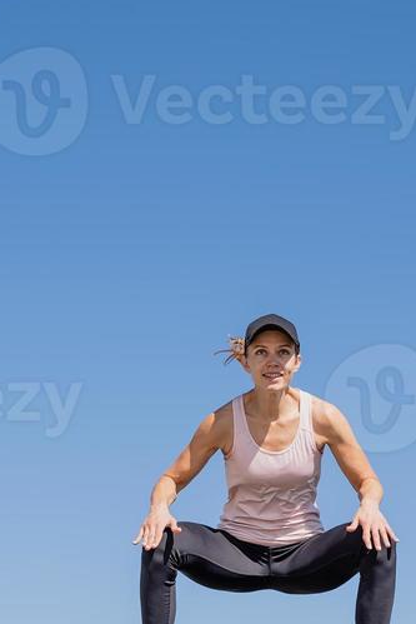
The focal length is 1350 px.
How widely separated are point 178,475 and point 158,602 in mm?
709

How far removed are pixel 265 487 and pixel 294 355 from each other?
0.72 metres

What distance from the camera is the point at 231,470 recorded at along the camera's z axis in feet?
23.7

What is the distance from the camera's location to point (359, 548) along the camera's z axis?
22.5 feet

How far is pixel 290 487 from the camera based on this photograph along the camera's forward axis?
7.16 metres

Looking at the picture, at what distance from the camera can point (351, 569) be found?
6975 mm

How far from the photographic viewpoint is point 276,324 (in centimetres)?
722

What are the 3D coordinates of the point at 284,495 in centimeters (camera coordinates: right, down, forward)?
(41, 99, 718)

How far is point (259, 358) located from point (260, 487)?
0.69m

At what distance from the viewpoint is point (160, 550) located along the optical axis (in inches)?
272

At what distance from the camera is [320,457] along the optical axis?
723 cm

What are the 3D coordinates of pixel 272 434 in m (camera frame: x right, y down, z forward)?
(0.35, 0.65, 7.15)

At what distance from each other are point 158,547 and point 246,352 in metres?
1.15

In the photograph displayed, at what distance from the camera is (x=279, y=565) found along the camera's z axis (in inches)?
275

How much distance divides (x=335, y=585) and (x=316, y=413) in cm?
93

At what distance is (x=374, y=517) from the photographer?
6818mm

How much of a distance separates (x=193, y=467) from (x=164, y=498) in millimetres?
298

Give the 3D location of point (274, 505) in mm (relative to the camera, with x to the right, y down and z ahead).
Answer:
(354, 1038, 7163)
